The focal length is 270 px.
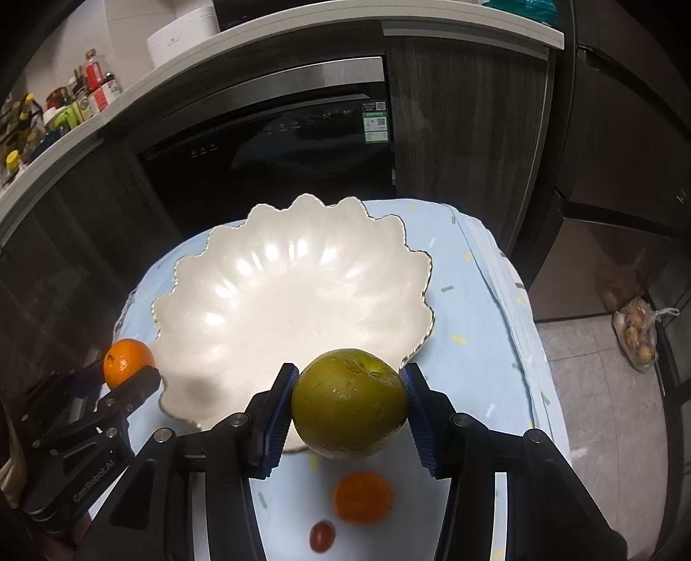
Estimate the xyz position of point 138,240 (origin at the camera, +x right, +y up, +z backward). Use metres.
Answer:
(-0.542, 0.148, -0.512)

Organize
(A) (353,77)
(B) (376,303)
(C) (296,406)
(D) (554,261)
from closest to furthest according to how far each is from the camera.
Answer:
1. (C) (296,406)
2. (B) (376,303)
3. (A) (353,77)
4. (D) (554,261)

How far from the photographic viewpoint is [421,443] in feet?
0.263

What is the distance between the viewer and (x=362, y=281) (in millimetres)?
284

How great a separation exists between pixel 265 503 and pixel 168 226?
721mm

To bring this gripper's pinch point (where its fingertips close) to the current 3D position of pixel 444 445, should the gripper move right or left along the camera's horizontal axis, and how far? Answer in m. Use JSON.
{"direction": "right", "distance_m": 0.027}

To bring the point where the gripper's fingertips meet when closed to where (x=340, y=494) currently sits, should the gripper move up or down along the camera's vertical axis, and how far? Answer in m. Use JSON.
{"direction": "down", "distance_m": 0.103}

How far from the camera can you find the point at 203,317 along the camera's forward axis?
27.6 cm

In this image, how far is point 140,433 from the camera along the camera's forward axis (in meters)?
0.208

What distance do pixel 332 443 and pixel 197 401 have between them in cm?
17.9

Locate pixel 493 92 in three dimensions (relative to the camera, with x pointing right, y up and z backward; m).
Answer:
(0.261, 0.372, -0.319)

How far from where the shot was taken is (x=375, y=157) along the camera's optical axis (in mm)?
469

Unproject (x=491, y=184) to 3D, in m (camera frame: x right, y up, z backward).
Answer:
(0.311, 0.249, -0.484)

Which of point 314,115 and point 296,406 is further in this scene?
point 314,115

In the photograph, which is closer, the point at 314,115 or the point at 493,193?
the point at 314,115

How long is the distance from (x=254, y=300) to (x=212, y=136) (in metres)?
0.393

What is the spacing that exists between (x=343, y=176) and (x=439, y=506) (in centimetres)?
55.2

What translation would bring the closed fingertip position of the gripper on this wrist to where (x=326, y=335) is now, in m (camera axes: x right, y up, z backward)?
(-0.024, 0.000, -0.130)

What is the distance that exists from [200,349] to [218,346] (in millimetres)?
21

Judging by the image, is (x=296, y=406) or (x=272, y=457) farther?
(x=296, y=406)

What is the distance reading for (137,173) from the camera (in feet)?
1.481

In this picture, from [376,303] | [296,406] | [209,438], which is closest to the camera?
[209,438]

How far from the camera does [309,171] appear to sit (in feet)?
1.644

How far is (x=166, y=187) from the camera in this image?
0.504 m

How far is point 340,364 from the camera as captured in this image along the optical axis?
9.5 centimetres

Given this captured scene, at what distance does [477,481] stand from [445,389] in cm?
17.2

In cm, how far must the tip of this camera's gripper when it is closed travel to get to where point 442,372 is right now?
12.7
